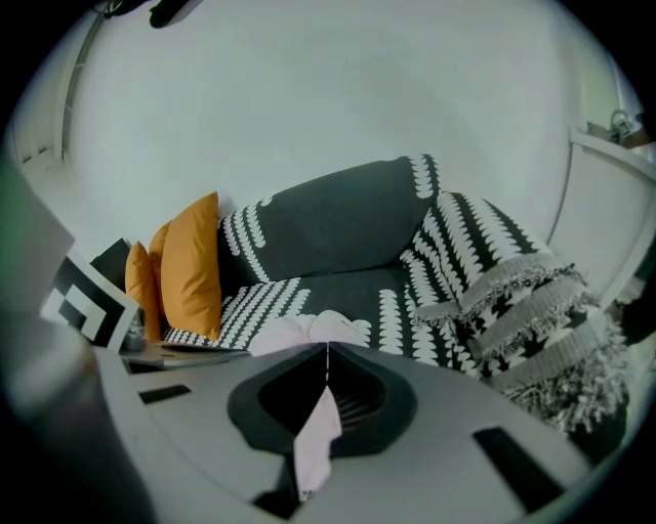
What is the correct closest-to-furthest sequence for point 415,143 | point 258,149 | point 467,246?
point 467,246
point 415,143
point 258,149

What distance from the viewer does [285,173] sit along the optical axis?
434mm

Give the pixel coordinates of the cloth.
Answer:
(313, 330)

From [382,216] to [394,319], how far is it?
26.0cm

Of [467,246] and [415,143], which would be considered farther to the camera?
[415,143]

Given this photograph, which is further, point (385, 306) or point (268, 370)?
point (385, 306)

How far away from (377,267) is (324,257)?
16.7 centimetres

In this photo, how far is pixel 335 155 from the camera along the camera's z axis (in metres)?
0.39

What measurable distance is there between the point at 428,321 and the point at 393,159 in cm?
40.4

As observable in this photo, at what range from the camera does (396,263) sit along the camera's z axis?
0.44 meters

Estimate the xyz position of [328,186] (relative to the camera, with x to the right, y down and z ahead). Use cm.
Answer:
(-0.4, -21.0, 40.5)

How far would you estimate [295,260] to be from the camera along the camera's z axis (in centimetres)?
50.6

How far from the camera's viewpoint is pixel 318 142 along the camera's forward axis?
372 millimetres

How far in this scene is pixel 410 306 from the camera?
12.13 inches

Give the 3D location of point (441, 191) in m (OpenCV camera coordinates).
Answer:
(0.295, -0.187, 0.339)

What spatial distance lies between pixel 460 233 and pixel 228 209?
0.72 meters

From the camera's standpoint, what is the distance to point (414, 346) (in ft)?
0.79

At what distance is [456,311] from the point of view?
9.51 inches
